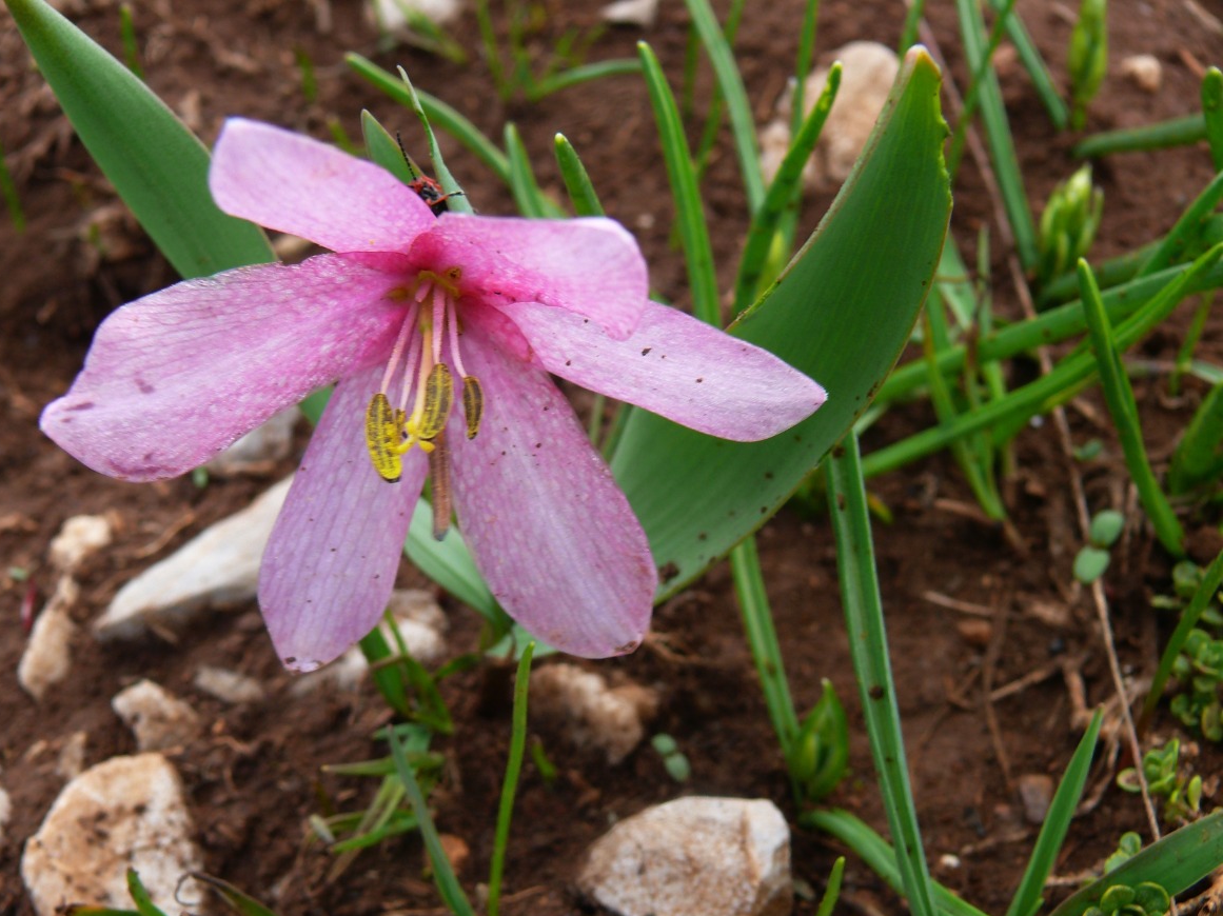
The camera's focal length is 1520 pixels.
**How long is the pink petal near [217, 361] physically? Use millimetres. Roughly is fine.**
27

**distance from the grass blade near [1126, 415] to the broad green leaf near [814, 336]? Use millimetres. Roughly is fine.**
33

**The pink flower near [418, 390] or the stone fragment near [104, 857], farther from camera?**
stone fragment

